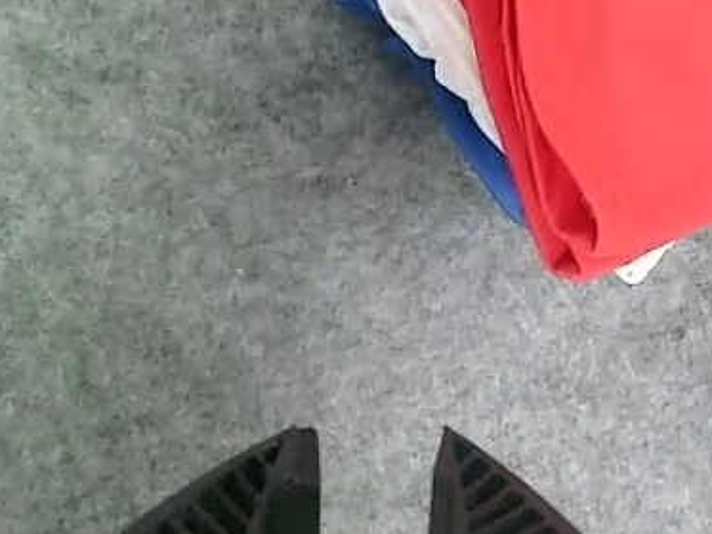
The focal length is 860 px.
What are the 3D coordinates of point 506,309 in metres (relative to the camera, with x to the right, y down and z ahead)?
(0.044, 0.013, 0.250)

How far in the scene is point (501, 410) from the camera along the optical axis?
25.0cm

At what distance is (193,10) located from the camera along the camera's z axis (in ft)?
0.744

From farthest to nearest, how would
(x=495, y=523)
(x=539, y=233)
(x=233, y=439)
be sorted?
(x=233, y=439) → (x=539, y=233) → (x=495, y=523)

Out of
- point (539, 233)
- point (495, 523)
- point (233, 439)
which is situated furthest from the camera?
point (233, 439)

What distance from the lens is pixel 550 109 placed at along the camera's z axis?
0.578 ft

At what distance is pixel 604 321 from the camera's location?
258mm

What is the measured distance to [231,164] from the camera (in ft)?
0.754

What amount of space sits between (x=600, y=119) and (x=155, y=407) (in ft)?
0.427

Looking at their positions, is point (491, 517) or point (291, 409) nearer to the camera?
point (491, 517)

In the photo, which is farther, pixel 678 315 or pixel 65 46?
pixel 678 315

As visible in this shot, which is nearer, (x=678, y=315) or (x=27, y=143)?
(x=27, y=143)

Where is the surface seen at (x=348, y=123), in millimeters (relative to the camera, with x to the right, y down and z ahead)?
(-2, -39, 237)

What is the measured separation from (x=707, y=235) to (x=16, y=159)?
200mm

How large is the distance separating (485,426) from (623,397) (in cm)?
4.6

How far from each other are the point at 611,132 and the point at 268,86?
9.4cm

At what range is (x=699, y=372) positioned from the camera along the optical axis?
10.50 inches

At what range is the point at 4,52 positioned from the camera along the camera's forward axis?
216 millimetres

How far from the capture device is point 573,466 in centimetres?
25.6

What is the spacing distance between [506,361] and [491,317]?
14 mm

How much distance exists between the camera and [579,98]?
0.180 m

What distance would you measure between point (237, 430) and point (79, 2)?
116 mm

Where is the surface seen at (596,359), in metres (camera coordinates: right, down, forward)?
(0.073, 0.028, 0.258)
